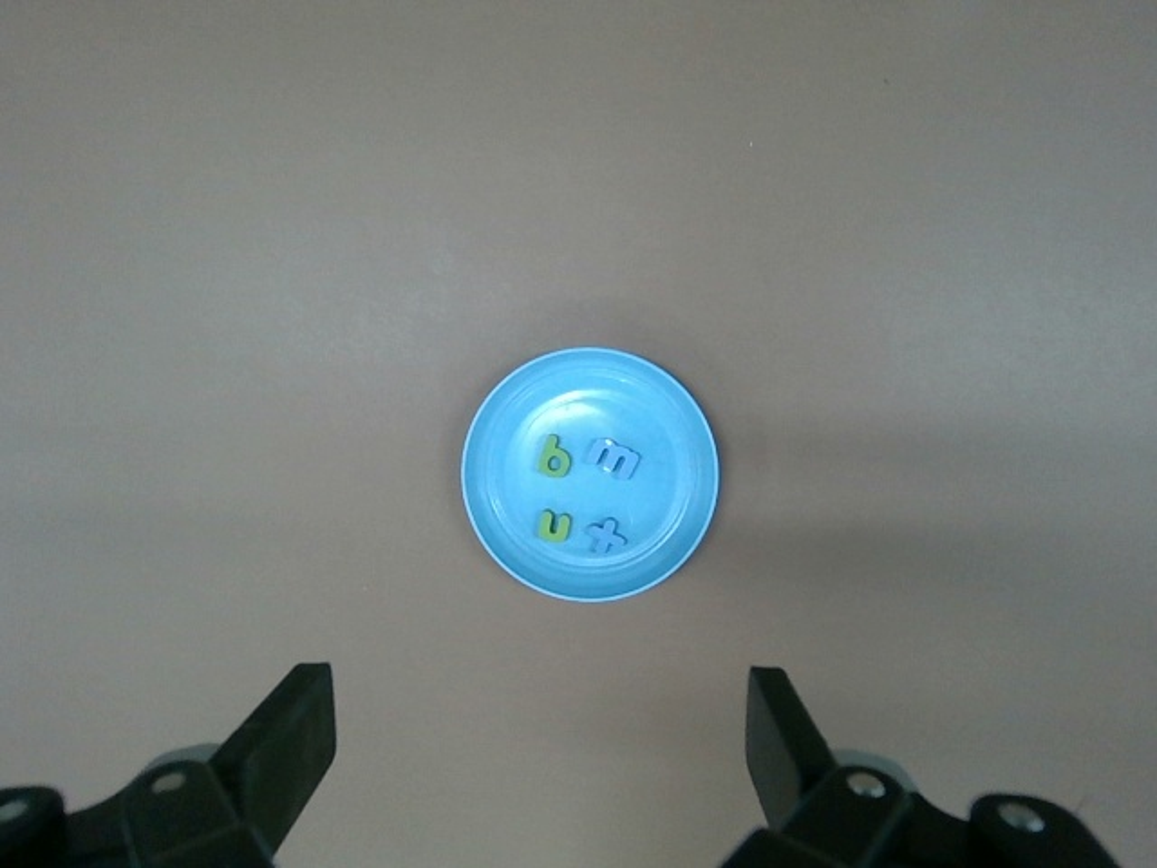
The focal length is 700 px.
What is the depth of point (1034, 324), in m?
0.539
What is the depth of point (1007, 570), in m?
0.559
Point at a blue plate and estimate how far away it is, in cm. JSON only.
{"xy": [588, 456], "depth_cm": 56.2}
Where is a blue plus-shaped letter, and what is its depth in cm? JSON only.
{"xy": [608, 541], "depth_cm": 56.6}
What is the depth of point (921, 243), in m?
0.538
